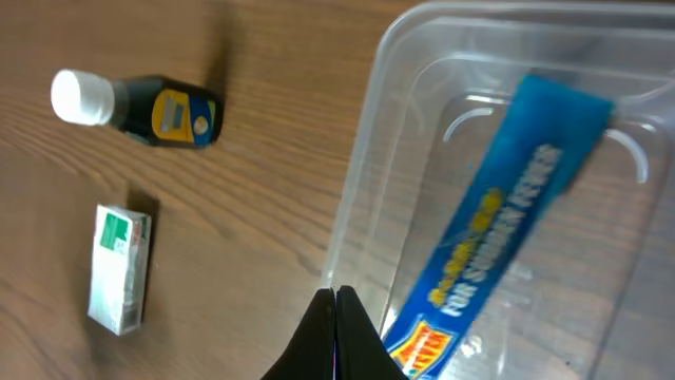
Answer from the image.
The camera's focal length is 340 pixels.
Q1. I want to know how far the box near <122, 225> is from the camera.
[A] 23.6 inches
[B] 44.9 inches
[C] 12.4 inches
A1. C

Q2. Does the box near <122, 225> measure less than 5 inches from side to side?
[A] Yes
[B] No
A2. A

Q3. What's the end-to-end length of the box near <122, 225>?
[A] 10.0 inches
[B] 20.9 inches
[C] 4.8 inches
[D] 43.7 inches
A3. C

